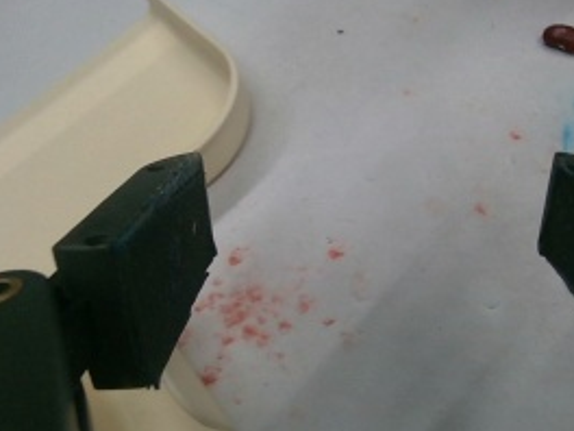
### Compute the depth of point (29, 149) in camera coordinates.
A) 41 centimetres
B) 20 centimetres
B

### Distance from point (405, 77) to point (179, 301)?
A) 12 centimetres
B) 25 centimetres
A

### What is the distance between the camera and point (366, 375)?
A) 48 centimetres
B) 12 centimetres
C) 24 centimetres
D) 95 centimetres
B

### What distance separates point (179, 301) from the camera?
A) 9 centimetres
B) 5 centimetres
A

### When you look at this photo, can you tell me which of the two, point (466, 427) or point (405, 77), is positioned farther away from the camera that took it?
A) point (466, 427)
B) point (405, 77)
B

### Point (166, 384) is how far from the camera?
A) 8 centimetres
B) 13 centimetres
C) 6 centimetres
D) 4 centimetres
B

